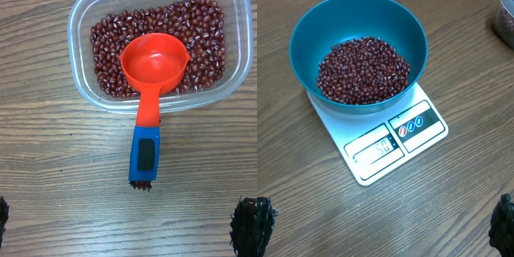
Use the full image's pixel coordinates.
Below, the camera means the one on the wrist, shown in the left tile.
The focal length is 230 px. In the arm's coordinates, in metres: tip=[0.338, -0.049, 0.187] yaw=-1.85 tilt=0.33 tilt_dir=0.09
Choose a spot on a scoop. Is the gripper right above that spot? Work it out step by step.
Scoop: pixel (154, 64)
Where the gripper would land: (137, 156)
Gap right in the image: about 0.013 m
Gap up in the image: about 0.083 m
Image right, in the arm's axes = (cos(yaw), sin(yaw)) = (cos(-1.85), sin(-1.85)) = (-0.276, -0.961)
Image up, in the arm's axes = (-sin(yaw), cos(yaw)) = (0.961, -0.276)
Move = gap right * image right + gap up * image up = 0.013 * (-0.276, -0.961) + 0.083 * (0.961, -0.276) = (0.076, -0.035) m
Target = tip + move = (0.338, -0.049) + (0.076, -0.035) = (0.414, -0.084) m
Distance to move = sqrt(0.076^2 + (-0.035)^2) = 0.084 m
Lined up (within 0.02 m)? 0.084 >= 0.02, so no
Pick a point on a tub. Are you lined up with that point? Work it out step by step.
Tub: pixel (83, 90)
Where the gripper would land: (137, 156)
Gap right in the image: about -0.053 m
Gap up in the image: about 0.054 m
Image right, in the arm's axes = (cos(yaw), sin(yaw)) = (cos(-1.85), sin(-1.85)) = (-0.276, -0.961)
Image up, in the arm's axes = (-sin(yaw), cos(yaw)) = (0.961, -0.276)
Move = gap right * image right + gap up * image up = -0.053 * (-0.276, -0.961) + 0.054 * (0.961, -0.276) = (0.067, 0.036) m
Target = tip + move = (0.338, -0.049) + (0.067, 0.036) = (0.405, -0.013) m
Distance to move = sqrt(0.067^2 + 0.036^2) = 0.076 m
Lined up (within 0.02 m)? 0.076 >= 0.02, so no
